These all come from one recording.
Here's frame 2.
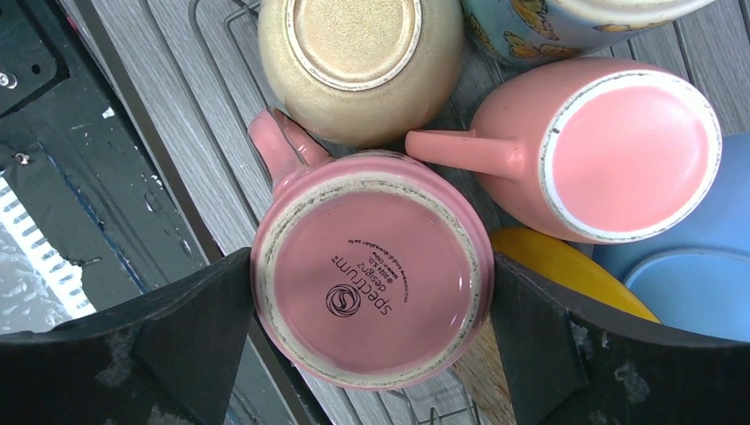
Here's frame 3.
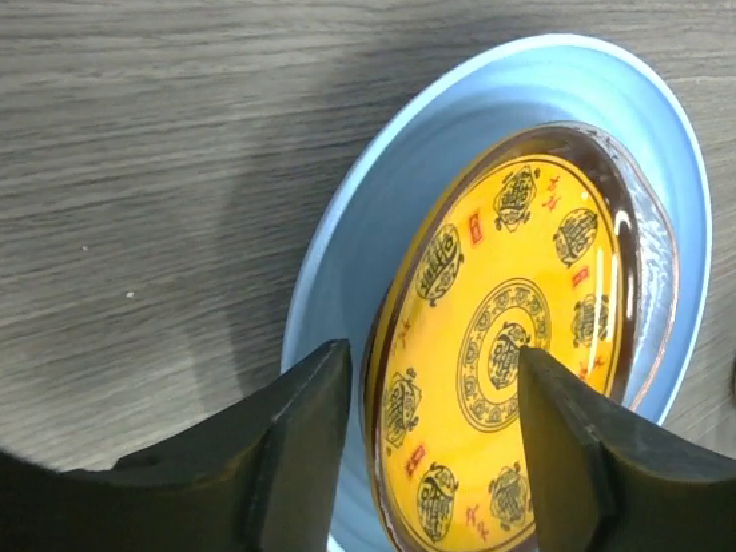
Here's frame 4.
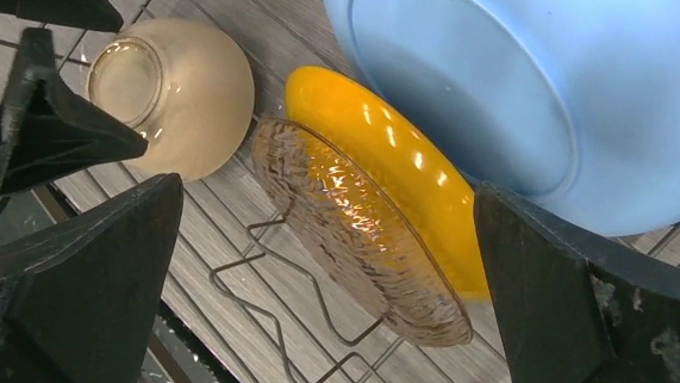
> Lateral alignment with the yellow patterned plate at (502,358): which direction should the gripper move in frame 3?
right
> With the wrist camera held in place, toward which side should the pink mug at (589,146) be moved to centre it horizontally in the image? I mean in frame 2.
left
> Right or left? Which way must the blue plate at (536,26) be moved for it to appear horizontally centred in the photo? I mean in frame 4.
left
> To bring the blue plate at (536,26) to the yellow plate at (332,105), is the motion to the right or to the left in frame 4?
left
